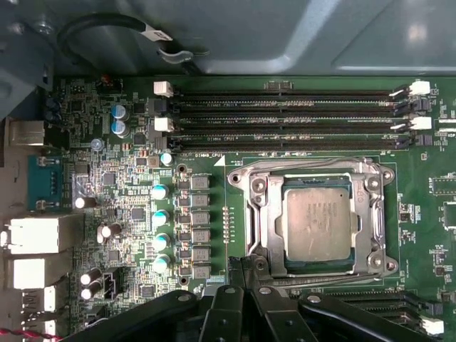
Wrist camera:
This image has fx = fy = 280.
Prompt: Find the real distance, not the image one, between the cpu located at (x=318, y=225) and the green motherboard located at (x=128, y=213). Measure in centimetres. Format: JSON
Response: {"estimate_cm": 11.3}

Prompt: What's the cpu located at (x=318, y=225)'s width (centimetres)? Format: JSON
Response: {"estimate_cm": 4.0}

